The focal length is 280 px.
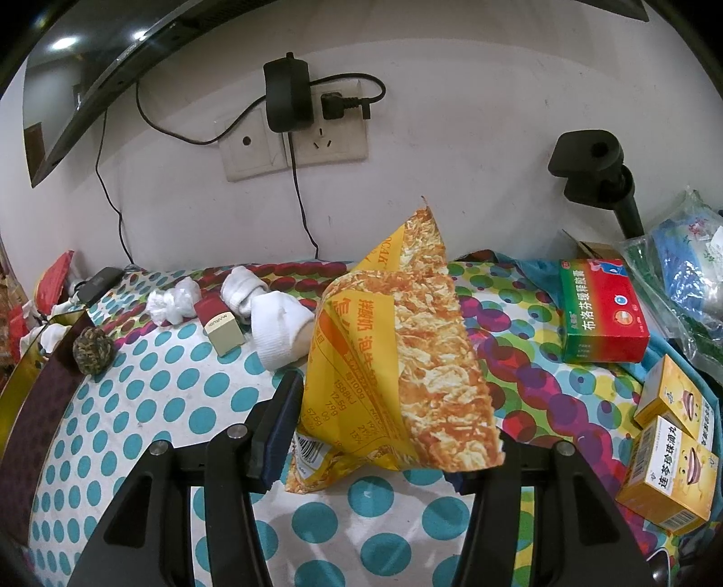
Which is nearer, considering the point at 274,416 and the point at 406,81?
the point at 274,416

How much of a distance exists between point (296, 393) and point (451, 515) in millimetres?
100

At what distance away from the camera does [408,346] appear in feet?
0.231

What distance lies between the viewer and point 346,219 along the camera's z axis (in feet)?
0.960

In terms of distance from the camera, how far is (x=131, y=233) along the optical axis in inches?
14.06

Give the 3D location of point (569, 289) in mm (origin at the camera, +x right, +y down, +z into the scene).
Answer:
(171, -15, 181)

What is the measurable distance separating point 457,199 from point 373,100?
12.9 centimetres

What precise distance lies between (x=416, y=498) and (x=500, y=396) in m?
0.084

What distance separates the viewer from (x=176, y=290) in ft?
0.819

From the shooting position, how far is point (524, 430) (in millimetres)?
133

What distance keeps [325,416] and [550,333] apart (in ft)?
0.642

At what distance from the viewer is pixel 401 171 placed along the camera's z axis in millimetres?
250

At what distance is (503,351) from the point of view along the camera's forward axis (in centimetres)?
18.4

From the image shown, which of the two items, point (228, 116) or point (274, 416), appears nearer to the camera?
point (274, 416)

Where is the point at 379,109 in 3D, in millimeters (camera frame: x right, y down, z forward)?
(18, -186, 214)

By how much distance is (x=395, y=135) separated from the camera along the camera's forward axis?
0.748 feet

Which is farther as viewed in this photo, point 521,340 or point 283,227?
point 283,227

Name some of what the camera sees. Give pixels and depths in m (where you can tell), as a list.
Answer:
- yellow snack packet (398, 357): 0.069 m
- green-and-red medicine box (601, 312)
